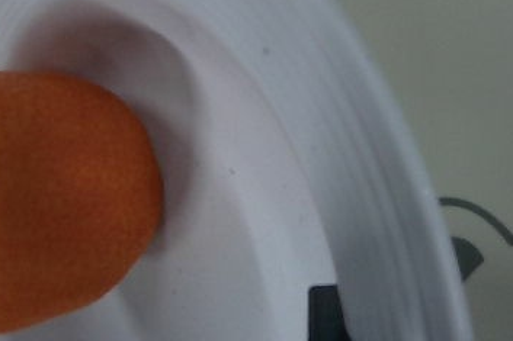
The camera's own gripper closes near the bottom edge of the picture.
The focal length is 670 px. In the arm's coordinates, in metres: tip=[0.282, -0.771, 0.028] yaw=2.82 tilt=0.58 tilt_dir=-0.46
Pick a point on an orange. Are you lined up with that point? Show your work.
Orange: at (10, 186)
Going straight down, the gripper lands at: (400, 308)
Gap right in the image ≈ -0.068 m
Gap up in the image ≈ 0.036 m
Image right, in the arm's axes = (cos(yaw), sin(yaw)) = (cos(2.82), sin(2.82)) = (-0.949, 0.316)
Image up, in the arm's axes = (-sin(yaw), cos(yaw)) = (-0.316, -0.949)
Move = gap right × image right + gap up × image up = -0.068 × (-0.949, 0.316) + 0.036 × (-0.316, -0.949) = (0.053, -0.056) m
Target = tip + move = (0.282, -0.771) + (0.053, -0.056) = (0.335, -0.827) m
Length of the move = √(0.053² + (-0.056)²) = 0.077 m
Lined up (within 0.02 m)? 0.077 ≥ 0.02, so no
